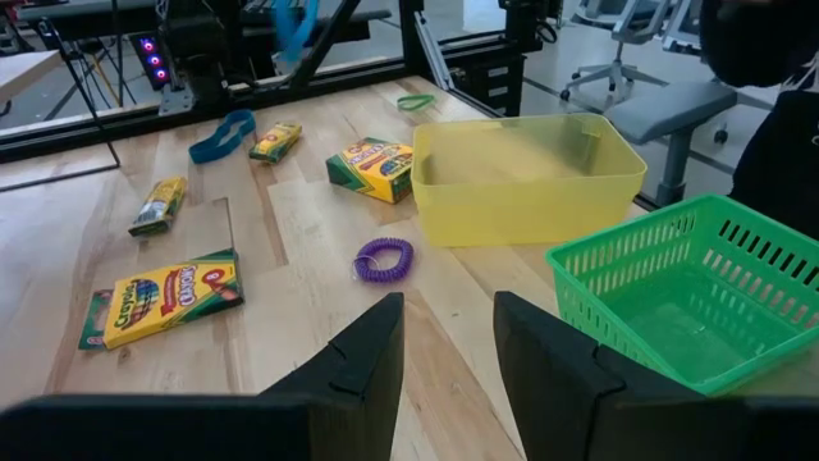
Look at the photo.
Q: Which side edge of the frame is the green basket at (686, 287) farthest from: left or right? Answer in JSON.
A: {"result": "left"}
Q: If the green basket at (686, 287) swapped spots with whatever lies at the centre of the frame, would the green basket at (686, 287) head left or right? Answer in JSON.
A: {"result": "left"}
